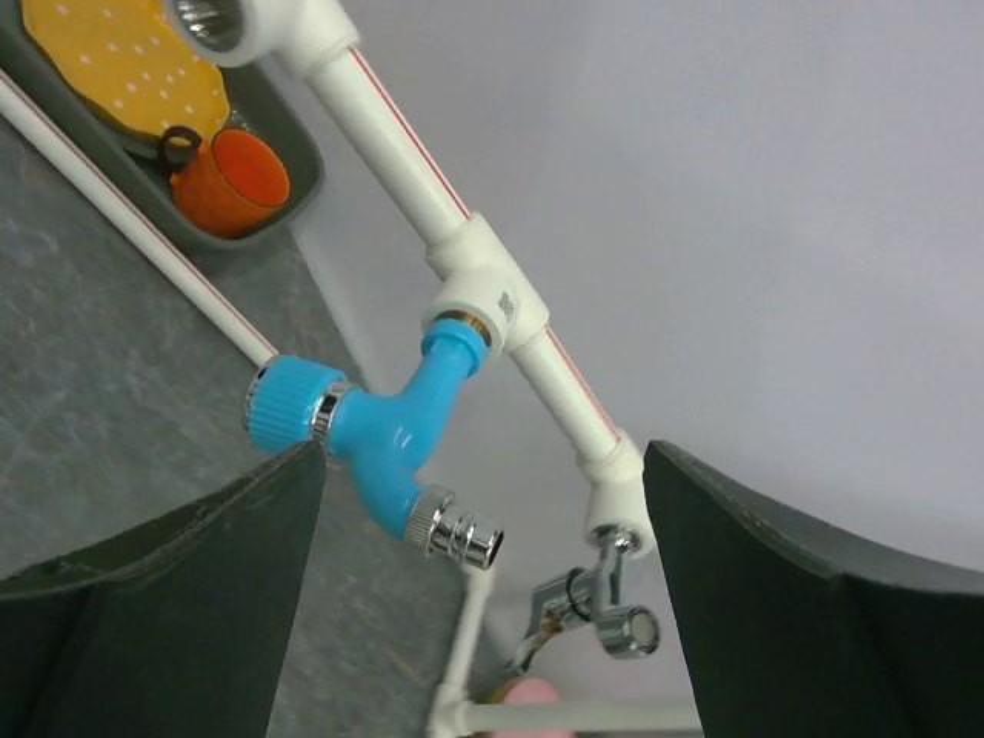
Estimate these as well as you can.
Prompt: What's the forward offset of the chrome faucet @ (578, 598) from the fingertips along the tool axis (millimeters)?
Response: 30 mm

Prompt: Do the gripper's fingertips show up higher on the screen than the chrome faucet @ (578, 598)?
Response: yes

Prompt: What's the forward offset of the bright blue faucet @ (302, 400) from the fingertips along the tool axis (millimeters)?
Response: 53 mm

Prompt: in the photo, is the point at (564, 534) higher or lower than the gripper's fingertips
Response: lower

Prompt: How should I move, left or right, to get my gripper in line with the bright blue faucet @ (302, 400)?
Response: left

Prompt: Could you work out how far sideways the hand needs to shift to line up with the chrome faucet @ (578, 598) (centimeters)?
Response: right 4.9 cm

